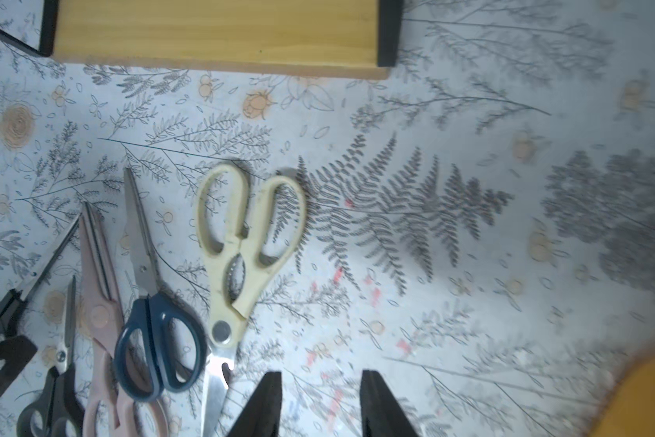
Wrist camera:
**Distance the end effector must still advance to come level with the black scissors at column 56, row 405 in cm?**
7.0 centimetres

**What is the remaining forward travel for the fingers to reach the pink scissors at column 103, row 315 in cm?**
9.5 centimetres

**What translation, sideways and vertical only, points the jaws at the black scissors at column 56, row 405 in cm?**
Left 21.7 centimetres; down 12.4 centimetres

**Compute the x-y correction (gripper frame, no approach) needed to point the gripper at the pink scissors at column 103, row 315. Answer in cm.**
Left 17.3 centimetres; down 5.8 centimetres

